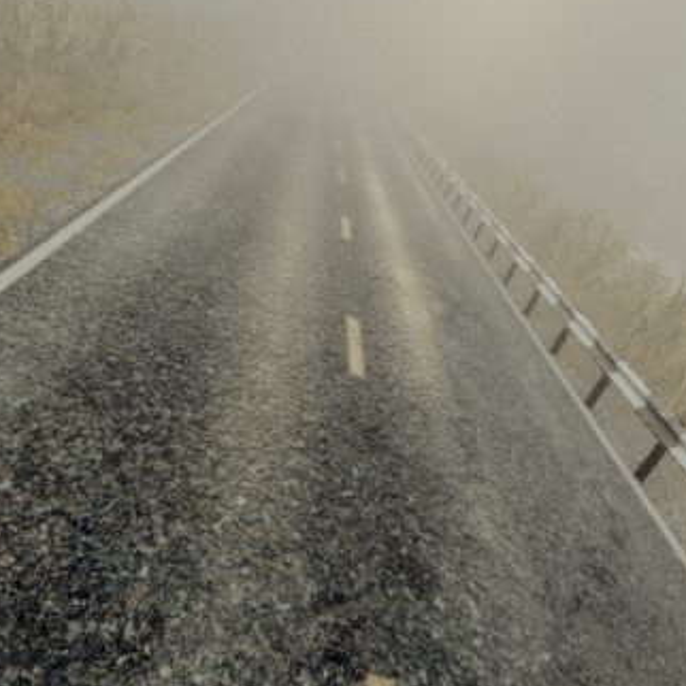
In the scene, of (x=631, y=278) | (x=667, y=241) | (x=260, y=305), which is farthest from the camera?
(x=667, y=241)

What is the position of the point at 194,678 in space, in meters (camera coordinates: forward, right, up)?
(3.21, -0.75, -1.71)

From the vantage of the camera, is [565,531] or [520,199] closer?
[565,531]

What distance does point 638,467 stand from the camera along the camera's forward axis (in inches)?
357

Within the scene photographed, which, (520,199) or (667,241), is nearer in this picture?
(520,199)

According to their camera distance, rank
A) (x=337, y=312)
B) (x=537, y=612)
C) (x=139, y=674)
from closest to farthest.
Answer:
(x=139, y=674) → (x=537, y=612) → (x=337, y=312)

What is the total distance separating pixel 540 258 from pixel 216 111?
34.9 ft

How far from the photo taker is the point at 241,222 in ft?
37.0

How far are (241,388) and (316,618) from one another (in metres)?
2.71

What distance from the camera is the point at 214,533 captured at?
4262mm

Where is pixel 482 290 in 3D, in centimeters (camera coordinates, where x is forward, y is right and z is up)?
(1386, 270, 92)

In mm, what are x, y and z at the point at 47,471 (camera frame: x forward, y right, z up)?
(4240, -1917, -842)

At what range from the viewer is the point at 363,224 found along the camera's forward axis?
1458 cm

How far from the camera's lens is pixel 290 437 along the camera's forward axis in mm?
5737

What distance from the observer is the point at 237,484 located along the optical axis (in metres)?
4.84

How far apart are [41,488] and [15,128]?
8963 mm

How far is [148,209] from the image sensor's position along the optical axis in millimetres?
10167

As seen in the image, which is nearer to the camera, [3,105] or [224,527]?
[224,527]

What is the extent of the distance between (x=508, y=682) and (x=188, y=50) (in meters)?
26.1

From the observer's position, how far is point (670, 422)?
318 inches

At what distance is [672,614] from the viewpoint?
572 cm

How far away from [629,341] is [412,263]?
422 cm
